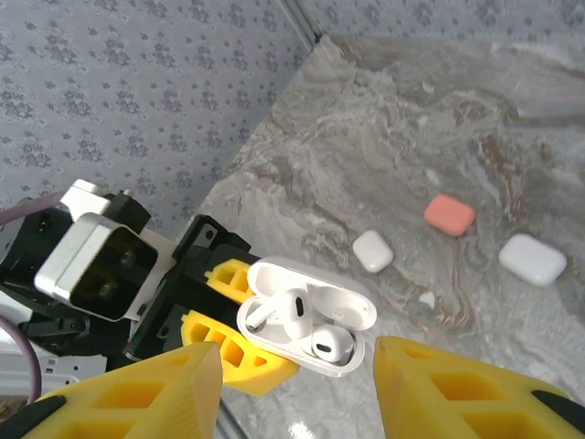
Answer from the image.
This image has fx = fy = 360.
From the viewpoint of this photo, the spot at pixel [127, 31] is sixty-three centimetres away.
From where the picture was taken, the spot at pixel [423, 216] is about forty-nine centimetres away.
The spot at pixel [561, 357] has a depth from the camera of thirty-five centimetres.
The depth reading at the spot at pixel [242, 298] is nineteen centimetres.
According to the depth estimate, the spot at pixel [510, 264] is forty centimetres from the camera.
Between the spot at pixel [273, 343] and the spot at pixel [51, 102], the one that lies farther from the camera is the spot at pixel [51, 102].
